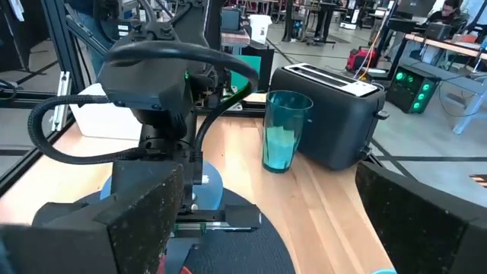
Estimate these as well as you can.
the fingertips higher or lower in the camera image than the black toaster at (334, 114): Lower
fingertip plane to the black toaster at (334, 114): 38 cm
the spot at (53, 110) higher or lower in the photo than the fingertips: Higher
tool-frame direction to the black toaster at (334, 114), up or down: Down
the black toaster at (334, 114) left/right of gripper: Right
